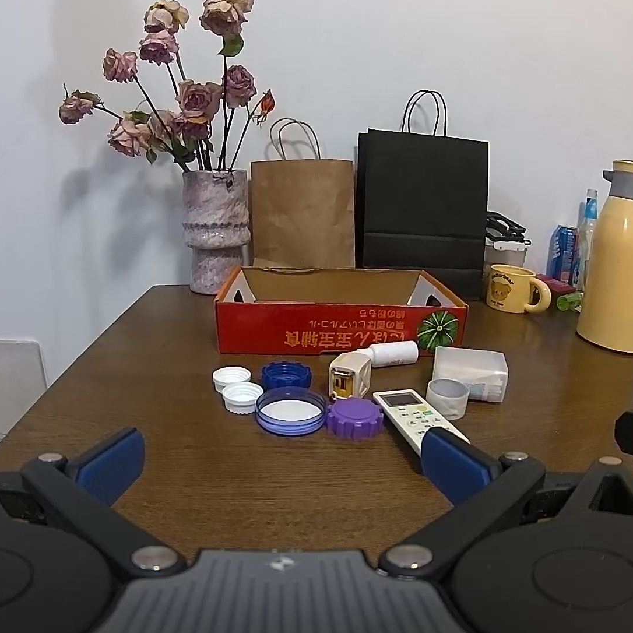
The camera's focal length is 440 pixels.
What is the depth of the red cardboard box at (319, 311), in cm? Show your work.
Real size ≈ 32.8 cm
Edges: (215, 310), (467, 313)
Apparent size = sqrt((467 - 215)^2 + (313 - 310)^2) = 252 px
Depth = focal length * real size / apparent size = 440 * 32.8 / 252 = 57.3 cm
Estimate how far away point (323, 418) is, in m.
0.404
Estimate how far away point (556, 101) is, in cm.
80.7
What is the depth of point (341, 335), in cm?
55.5
